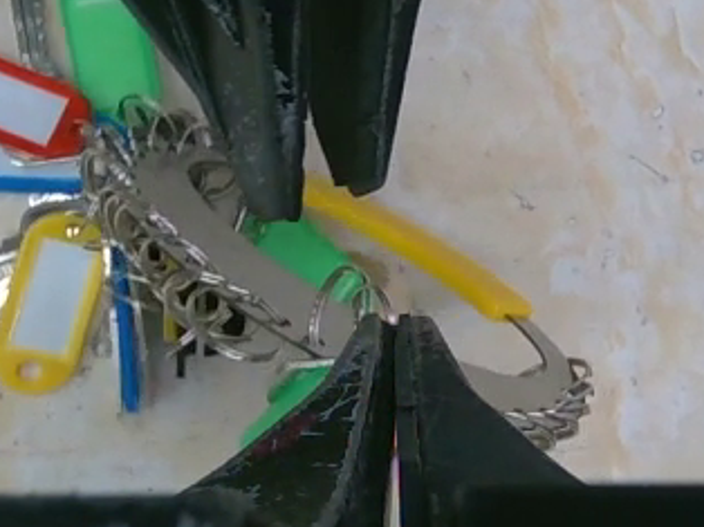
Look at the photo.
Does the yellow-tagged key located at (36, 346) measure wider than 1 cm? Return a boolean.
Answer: True
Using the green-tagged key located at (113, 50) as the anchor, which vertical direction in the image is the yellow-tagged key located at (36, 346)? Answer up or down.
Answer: down
